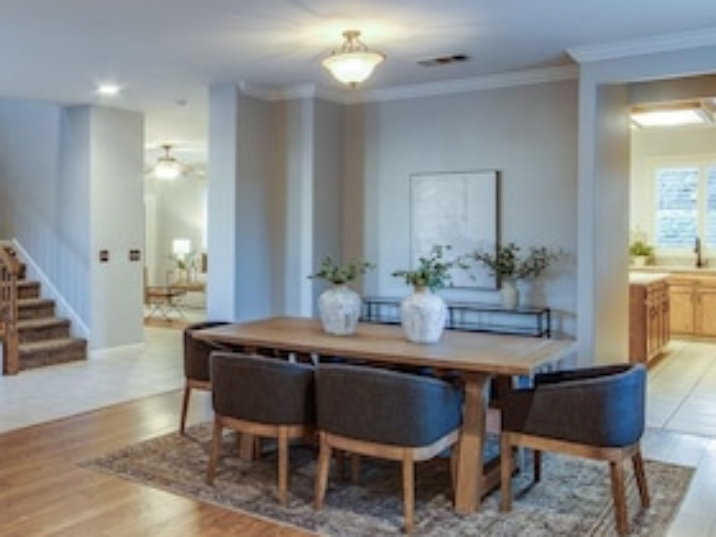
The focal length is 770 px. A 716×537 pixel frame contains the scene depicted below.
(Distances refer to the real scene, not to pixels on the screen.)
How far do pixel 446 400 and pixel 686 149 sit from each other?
7628 mm

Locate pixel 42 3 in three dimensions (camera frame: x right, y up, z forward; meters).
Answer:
(-1.73, 1.46, 3.93)

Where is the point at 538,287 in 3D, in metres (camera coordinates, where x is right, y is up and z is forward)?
(1.35, -0.13, 6.60)

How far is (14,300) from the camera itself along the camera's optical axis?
6768 mm

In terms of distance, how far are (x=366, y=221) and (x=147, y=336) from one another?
3592 mm

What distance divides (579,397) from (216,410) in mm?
1690

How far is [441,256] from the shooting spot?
6.75m

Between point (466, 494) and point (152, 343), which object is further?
point (152, 343)

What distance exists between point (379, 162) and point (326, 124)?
605 millimetres

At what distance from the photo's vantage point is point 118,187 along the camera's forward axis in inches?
309

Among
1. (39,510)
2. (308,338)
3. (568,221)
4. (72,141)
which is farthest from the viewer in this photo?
(72,141)

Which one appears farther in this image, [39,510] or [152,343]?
[152,343]

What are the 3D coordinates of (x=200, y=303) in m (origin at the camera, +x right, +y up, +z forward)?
(-2.74, -0.59, 13.10)

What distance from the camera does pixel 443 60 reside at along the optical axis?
585 centimetres

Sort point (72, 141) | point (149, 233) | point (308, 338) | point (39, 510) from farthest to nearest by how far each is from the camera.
point (149, 233) > point (72, 141) > point (308, 338) > point (39, 510)

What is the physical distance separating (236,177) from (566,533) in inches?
150

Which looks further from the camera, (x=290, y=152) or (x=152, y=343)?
(x=152, y=343)

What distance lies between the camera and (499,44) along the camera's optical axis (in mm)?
5433

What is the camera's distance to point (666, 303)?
875 centimetres

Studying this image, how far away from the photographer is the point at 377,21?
4658 mm

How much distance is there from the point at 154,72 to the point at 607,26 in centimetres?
319

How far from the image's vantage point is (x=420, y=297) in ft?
14.0

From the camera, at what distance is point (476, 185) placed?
22.0 feet
